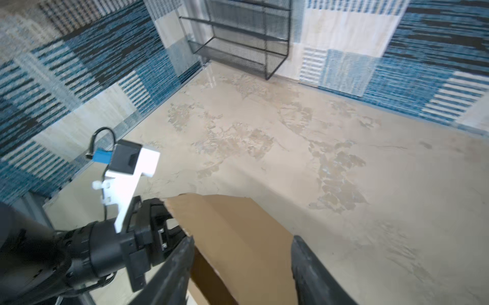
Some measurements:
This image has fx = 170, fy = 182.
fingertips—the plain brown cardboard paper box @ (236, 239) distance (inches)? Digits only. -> 4.0
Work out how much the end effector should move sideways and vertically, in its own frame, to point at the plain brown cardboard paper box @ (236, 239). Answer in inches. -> 0.1 to the left / 3.1 down
